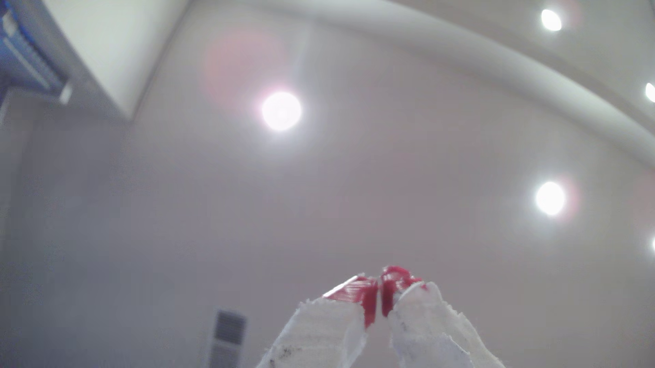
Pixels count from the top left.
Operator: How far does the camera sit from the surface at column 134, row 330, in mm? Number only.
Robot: 1056
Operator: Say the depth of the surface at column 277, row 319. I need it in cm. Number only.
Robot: 113.8
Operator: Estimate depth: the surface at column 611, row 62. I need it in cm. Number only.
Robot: 126.9
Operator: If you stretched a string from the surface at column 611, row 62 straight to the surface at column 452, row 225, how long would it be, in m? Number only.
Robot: 0.964
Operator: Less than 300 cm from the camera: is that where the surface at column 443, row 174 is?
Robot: yes
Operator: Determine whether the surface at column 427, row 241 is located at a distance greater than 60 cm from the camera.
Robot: yes
